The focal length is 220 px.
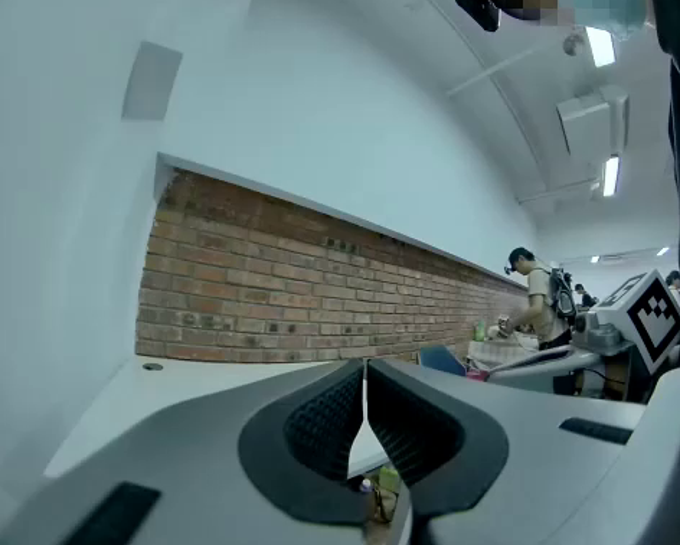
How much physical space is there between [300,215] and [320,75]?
73.7 centimetres

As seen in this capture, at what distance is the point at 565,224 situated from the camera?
2849mm

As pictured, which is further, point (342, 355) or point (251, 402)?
point (342, 355)

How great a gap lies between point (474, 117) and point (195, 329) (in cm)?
301.6

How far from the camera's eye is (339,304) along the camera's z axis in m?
1.058

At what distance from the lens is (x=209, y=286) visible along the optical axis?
76.2 cm

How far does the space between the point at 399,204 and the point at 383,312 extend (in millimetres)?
617

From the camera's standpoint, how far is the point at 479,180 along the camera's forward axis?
1.772 metres

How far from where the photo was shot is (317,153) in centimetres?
85.3

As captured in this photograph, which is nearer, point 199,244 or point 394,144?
point 199,244

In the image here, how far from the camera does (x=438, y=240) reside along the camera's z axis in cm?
129.7

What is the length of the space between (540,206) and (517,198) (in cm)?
95.9

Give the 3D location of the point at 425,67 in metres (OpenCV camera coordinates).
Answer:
(0.735, -1.891, 1.408)

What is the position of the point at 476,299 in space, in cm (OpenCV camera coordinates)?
(132.8, 27.8, 187.9)

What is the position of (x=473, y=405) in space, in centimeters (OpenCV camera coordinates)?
(4.3, 4.6, 5.9)

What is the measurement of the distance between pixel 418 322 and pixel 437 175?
1.042 metres

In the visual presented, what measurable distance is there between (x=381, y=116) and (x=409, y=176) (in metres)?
0.403

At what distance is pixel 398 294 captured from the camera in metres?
1.280

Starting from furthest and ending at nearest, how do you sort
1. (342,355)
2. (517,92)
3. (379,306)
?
(517,92) → (379,306) → (342,355)

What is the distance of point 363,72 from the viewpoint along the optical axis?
1.017 meters

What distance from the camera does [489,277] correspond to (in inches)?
82.36

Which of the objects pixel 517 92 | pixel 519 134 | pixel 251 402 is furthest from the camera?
pixel 519 134

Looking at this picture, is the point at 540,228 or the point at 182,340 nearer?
the point at 182,340
